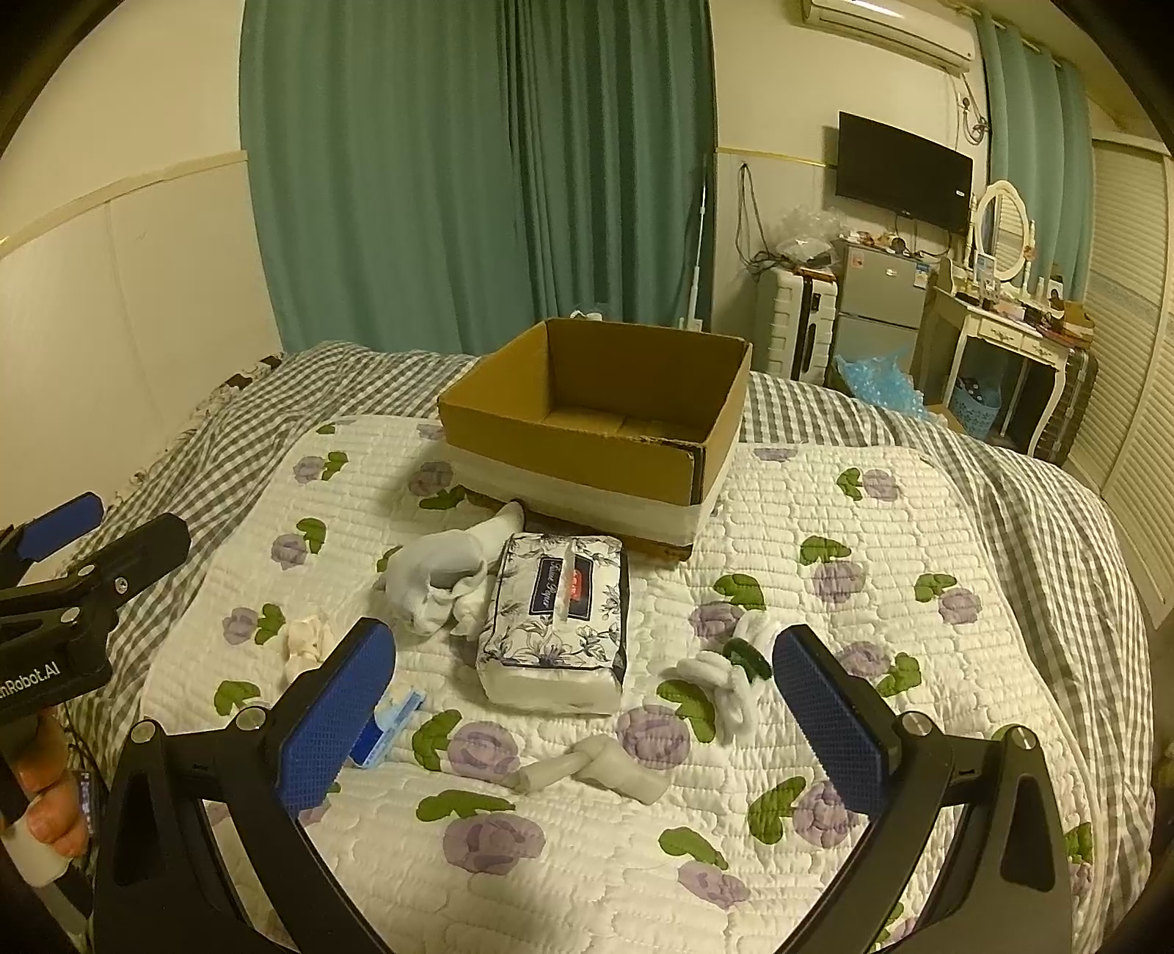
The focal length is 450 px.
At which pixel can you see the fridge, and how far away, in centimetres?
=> <877, 294>, 140 cm
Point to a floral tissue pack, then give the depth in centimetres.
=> <557, 624>, 25 cm
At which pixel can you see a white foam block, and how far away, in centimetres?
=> I can't see the white foam block here.
